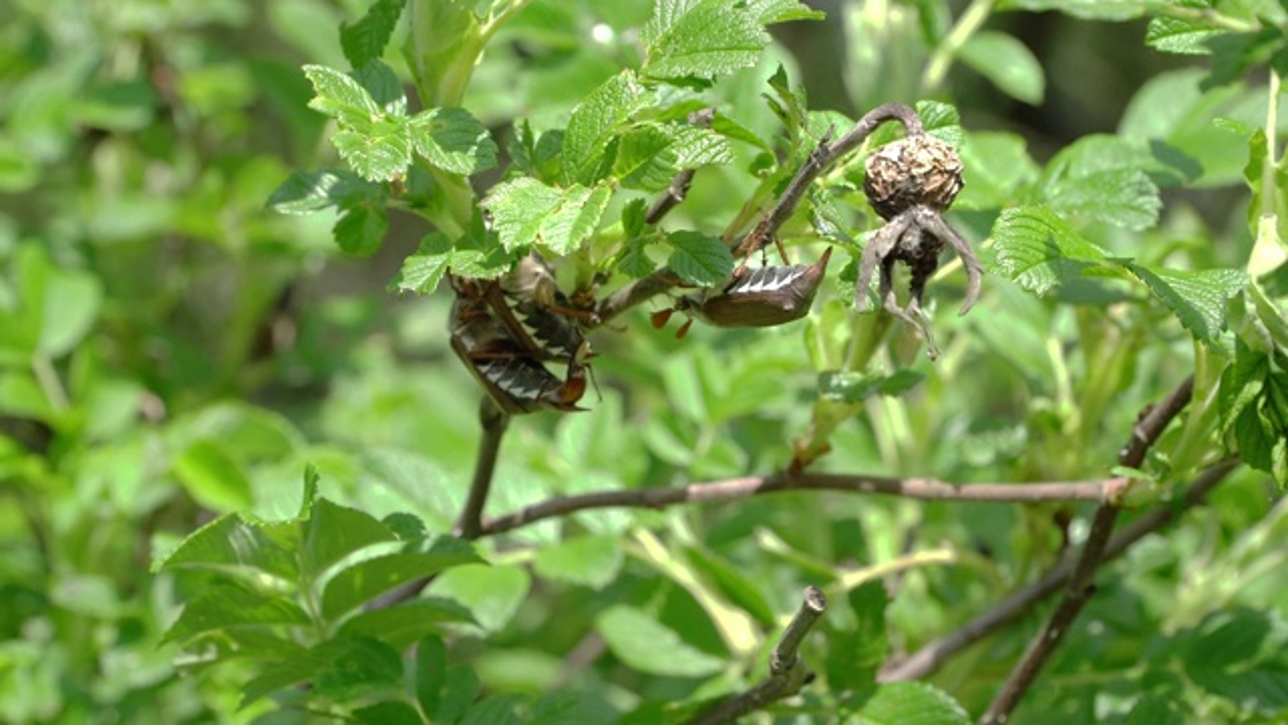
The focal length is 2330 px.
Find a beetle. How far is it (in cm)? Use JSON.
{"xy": [755, 297], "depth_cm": 36.5}
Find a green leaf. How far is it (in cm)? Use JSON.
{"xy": [391, 572], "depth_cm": 39.7}
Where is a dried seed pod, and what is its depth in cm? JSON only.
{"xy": [912, 176], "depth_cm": 35.1}
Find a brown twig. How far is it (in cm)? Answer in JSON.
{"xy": [808, 484], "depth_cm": 41.4}
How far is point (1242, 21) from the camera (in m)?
0.410
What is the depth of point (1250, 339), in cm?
37.3
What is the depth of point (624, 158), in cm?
36.1
